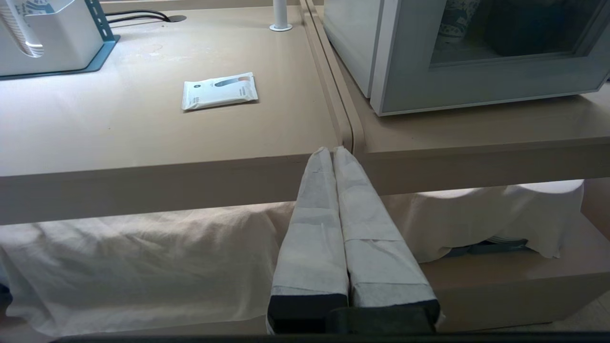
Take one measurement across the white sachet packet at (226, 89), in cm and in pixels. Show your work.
Physical span ≈ 12.4 cm
Edges: (183, 96), (255, 86)
Span in pixels = √((255 − 183)² + (96 − 86)²) = 73 px
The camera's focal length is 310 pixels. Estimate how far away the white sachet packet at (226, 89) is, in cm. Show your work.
Depth = focal length × physical span ÷ span in pixels = 310 × 12.4 ÷ 73 = 52.7 cm
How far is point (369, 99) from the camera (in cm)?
52.2
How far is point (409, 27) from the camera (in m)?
0.38
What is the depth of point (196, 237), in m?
0.72
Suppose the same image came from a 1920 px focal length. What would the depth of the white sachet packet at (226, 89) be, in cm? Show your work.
Depth = focal length × physical span ÷ span in pixels = 1920 × 12.4 ÷ 73 = 326.1 cm
